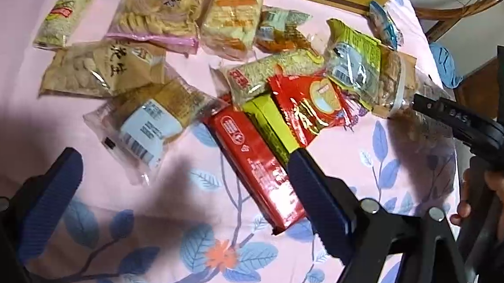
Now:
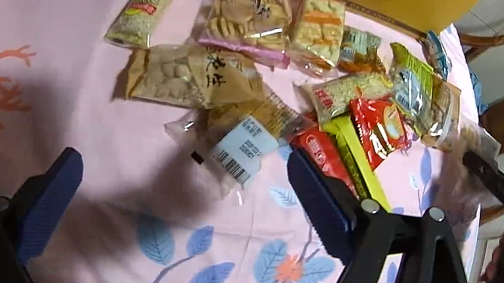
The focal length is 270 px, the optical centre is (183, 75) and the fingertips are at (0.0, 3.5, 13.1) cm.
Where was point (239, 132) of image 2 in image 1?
[140, 115]
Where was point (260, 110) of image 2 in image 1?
[162, 93]
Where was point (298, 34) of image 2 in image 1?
[208, 18]
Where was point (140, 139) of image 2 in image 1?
[62, 130]
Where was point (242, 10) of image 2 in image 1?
[150, 3]
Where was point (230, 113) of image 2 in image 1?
[134, 99]
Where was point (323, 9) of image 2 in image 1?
out of view
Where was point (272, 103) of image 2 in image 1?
[176, 86]
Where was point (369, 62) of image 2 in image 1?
[290, 39]
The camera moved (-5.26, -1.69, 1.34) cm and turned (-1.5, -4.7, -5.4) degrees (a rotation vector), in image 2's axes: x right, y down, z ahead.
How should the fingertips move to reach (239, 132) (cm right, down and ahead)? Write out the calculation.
In image 1: (140, 115)
Lens distortion: small
Without the rotation = (140, 115) rotated by (1.5, 4.7, 5.4) degrees = (159, 104)
Parallax in x = 159 − 239 = -80 px
Pixels from centre = 159 − 183 = -24 px
Depth = (focal length × move right − pixels from centre × move ahead) ÷ parallax = (270 × (-5.26) − (-24) × 1.34) ÷ (-80) = (-1420.2 − (-32.16)) ÷ (-80) = -1388.04 ÷ (-80) = 17.4 cm
Right of the camera ≈ 3.7 cm
Down from the camera ≈ 3.8 cm
From the fingertips = (right, down, depth) − fingertips = (3.7, 3.8, 17.4) − (0.0, 3.5, 13.1) = (3.7, 0.3, 4.3) cm
Between the fingers? no
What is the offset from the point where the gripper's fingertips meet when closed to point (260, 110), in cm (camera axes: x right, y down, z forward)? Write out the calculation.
In image 1: (162, 93)
Lens distortion: small
Without the rotation = (162, 93) rotated by (1.5, 4.7, 5.4) degrees = (183, 85)
Parallax in x = 183 − 260 = -77 px
Pixels from centre = 183 − 183 = 0 px
Depth = (focal length × move right − pixels from centre × move ahead) ÷ parallax = (270 × (-5.26) − 0 × 1.34) ÷ (-77) = (-1420.2 − 0) ÷ (-77) = -1420.2 ÷ (-77) = 18.4 cm
Right of the camera ≈ 5.5 cm
Down from the camera ≈ 2.4 cm
From the fingertips = (right, down, depth) − fingertips = (5.5, 2.4, 18.4) − (0.0, 3.5, 13.1) = (5.5, -1.1, 5.3) cm
Between the fingers? no
